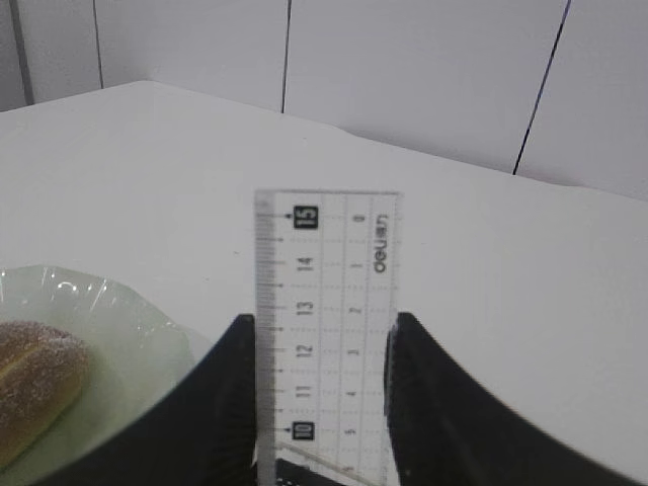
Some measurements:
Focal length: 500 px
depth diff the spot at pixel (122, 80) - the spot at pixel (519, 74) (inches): 11.3
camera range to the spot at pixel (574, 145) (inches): 29.4
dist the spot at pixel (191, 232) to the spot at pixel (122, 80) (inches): 26.2
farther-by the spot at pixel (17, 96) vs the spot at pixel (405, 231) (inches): 21.9
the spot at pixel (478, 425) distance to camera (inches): 2.9
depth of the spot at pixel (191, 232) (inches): 19.7
